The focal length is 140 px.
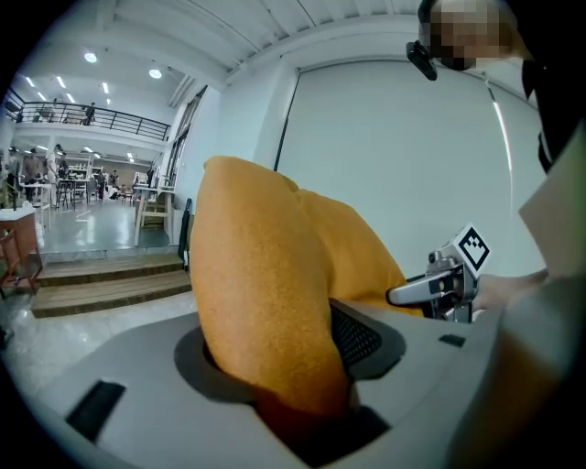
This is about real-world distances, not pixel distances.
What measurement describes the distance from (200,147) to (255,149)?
56.10 inches

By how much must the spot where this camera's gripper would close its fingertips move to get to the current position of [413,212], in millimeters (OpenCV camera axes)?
(665, -172, 512)

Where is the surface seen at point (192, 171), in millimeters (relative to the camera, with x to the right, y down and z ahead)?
(-1508, -934, 1727)

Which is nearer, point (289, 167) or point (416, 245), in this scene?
point (416, 245)

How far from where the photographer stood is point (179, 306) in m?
1.045

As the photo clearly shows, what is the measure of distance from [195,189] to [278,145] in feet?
4.268

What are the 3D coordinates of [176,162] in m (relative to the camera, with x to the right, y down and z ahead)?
(-3.612, -2.204, 3.271)

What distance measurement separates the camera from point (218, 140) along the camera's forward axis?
1.319m

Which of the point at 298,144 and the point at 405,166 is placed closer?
the point at 405,166

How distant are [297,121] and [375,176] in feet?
2.785

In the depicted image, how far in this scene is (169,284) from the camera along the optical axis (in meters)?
1.146

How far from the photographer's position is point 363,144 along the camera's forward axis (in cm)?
75.2

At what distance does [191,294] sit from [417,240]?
2.025 meters

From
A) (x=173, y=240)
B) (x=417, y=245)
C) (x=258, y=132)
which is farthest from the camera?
(x=173, y=240)

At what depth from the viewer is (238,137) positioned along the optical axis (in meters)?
1.097

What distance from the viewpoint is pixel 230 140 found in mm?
1173

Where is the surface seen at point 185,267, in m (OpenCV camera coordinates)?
(-1.459, 0.460, 1.586)

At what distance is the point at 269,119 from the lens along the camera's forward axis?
38.09 inches

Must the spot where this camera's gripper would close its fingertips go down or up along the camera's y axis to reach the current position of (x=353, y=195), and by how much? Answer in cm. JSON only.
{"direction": "up", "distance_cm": 29.2}

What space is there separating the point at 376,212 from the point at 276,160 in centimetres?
94.2

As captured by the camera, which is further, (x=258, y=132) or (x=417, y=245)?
(x=258, y=132)

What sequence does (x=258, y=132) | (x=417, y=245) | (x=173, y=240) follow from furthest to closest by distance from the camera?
(x=173, y=240) → (x=258, y=132) → (x=417, y=245)

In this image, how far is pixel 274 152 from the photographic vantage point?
3.710 ft

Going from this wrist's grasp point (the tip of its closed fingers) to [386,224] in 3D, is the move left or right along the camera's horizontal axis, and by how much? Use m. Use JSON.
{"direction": "right", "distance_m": 0.537}

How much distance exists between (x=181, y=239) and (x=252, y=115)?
1736 mm

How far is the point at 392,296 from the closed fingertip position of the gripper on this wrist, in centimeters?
13.8

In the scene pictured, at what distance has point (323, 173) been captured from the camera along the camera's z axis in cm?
92.3
